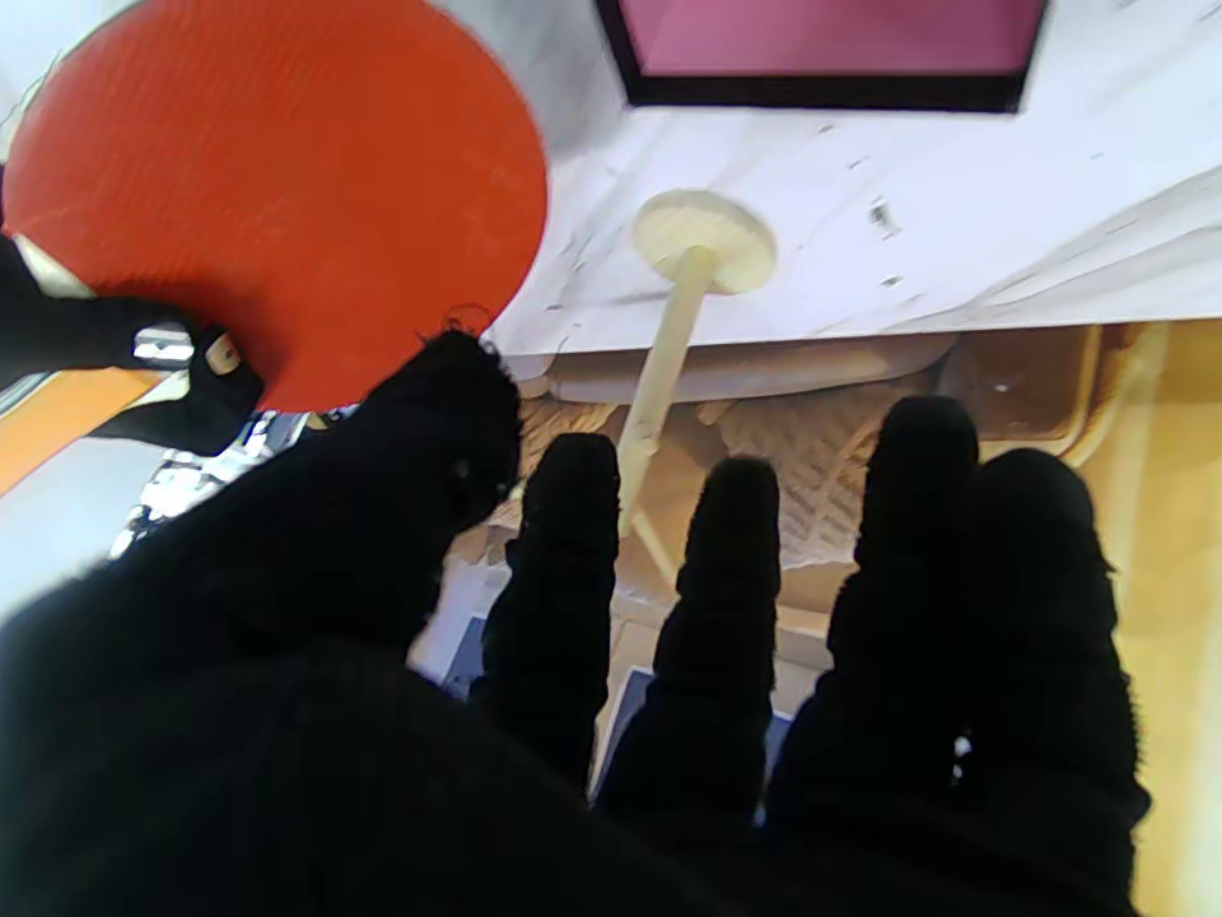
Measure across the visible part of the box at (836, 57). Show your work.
Real size ≈ 12.9 cm
Endpoints: (614, 57), (1032, 57)
Apparent size = 1032 − 614 = 418 px
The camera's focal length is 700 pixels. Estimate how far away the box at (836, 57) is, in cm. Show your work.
Distance from the camera = focal length × real size ÷ apparent size = 700 × 12.9 ÷ 418 = 21.6 cm
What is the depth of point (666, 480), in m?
0.68
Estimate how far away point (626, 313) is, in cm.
55.3
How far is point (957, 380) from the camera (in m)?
0.54
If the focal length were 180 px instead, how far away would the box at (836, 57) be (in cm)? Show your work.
Distance from the camera = focal length × real size ÷ apparent size = 180 × 12.9 ÷ 418 = 5.6 cm
